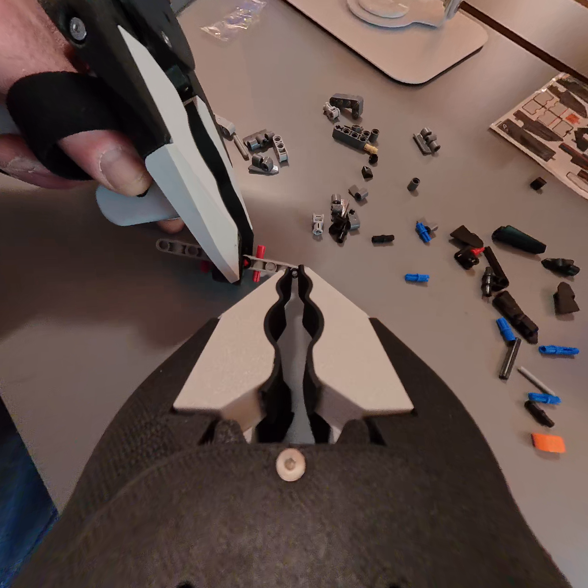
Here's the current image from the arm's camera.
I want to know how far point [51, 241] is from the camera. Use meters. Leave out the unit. 0.166
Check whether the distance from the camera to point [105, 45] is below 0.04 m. Nope
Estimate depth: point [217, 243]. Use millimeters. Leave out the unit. 118
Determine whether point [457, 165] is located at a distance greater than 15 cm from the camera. Yep
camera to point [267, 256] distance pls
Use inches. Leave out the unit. 6.9
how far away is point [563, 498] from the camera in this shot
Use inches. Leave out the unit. 5.5
